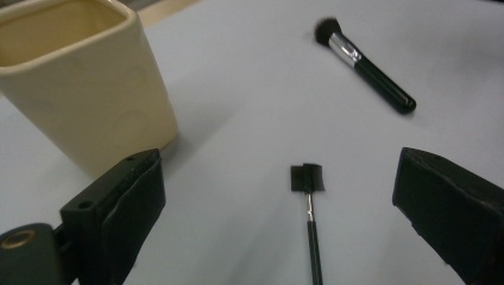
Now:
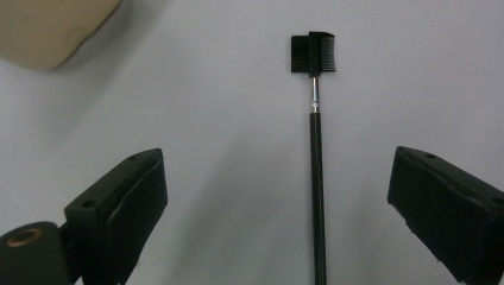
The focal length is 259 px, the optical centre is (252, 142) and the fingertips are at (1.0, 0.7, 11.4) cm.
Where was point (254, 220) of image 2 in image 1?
out of view
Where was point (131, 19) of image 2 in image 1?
[177, 150]
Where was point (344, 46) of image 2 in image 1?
[330, 176]
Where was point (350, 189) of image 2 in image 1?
out of view
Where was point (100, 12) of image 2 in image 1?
[157, 145]
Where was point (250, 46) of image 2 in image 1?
[260, 172]
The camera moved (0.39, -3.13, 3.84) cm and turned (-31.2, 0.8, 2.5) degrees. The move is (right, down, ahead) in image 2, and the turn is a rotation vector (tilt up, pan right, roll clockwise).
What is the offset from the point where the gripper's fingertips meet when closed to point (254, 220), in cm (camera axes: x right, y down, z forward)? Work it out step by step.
Match in image 1: out of view, so can't triangulate
Depth ~ 14.1 cm
Right of the camera = (x - centre x) * depth / focal length = (254 - 252) * 14.1 / 259 = 0.1 cm
Down from the camera = (y - centre y) * depth / focal length = (220 - 142) * 14.1 / 259 = 4.2 cm
From the fingertips = (right, down, depth) - fingertips = (0.1, 4.2, 14.1) - (1.0, 0.7, 11.4) = (-0.9, 3.5, 2.7) cm
Is that point where the fingertips would close? no
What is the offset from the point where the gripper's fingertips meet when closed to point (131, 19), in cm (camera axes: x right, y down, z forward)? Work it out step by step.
Match in image 1: (177, 150)
Lens distortion: small
With the camera's turn undone = (177, 150) rotated by (31.2, -0.8, -2.5) degrees = (159, 0)
Parallax in x = 159 - 131 = 28 px
Pixels from centre = 159 - 252 = -93 px
Depth = (focal length * move right - pixels from centre * move ahead) / parallax = (259 * 0.39 - (-93) * 3.84) / 28 = (101.01 - (-357.12)) / 28 = 458.13 / 28 = 16.4 cm
Right of the camera ~ -7.8 cm
Down from the camera ~ -7.9 cm
From the fingertips = (right, down, depth) - fingertips = (-7.8, -7.9, 16.4) - (1.0, 0.7, 11.4) = (-8.8, -8.6, 5.0) cm
Is that point where the fingertips would close? no
